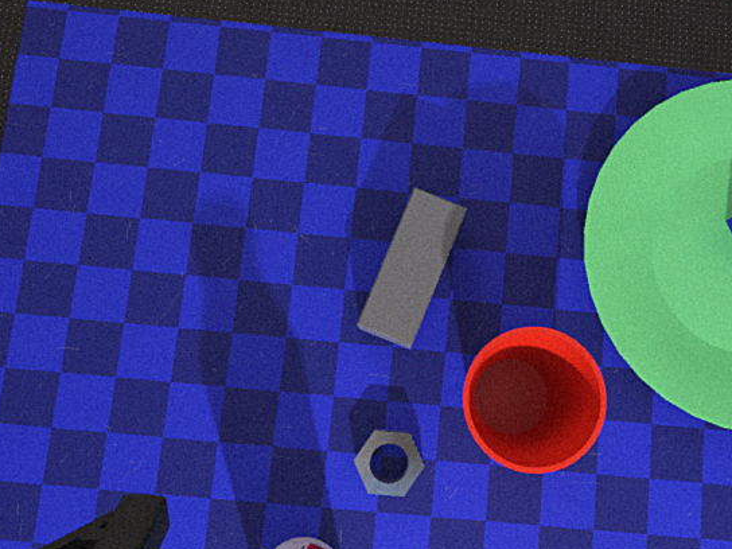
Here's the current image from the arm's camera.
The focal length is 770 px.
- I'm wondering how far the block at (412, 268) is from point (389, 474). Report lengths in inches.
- 5.4 inches
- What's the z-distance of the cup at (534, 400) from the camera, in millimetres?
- 503 millimetres
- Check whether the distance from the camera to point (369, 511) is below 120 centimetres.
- yes
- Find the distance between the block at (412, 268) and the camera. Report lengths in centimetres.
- 47.8 centimetres
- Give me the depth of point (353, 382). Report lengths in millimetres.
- 514 millimetres
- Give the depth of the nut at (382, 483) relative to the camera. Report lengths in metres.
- 0.484 metres
